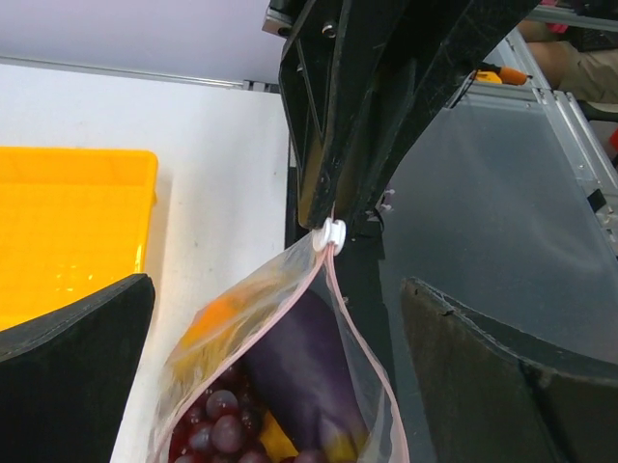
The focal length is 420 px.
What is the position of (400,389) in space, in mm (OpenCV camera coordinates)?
(104, 181, 481)

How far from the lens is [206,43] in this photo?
2.494 ft

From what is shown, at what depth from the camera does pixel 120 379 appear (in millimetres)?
118

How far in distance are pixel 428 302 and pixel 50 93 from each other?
76.2 centimetres

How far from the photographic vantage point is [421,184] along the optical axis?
26.65 inches

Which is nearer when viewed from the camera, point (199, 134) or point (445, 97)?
point (445, 97)

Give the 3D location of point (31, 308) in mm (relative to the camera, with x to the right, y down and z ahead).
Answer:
(-321, 89, 464)

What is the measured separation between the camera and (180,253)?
53.8 centimetres

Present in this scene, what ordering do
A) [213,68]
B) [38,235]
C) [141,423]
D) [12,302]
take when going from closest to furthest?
[141,423] < [12,302] < [38,235] < [213,68]

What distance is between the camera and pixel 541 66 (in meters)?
1.467

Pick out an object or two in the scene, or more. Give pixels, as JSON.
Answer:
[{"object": "dark purple eggplant", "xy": [297, 370]}]

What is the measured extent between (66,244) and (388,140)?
1.623ft

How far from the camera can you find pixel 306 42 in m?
0.173

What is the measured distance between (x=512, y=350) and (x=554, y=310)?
0.583m

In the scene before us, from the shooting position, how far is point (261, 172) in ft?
2.106

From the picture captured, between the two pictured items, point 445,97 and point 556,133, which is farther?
point 556,133

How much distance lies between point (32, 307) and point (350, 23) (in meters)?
0.494

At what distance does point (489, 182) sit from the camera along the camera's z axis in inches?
27.69
